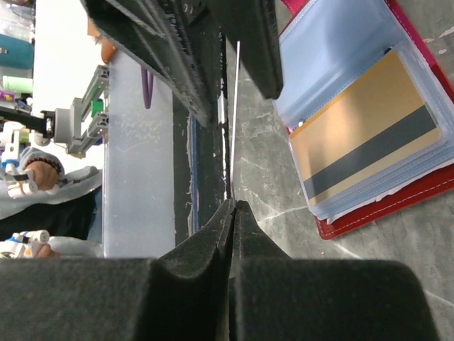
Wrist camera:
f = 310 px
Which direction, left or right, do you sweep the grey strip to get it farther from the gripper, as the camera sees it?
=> right
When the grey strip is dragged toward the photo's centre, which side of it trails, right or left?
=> right
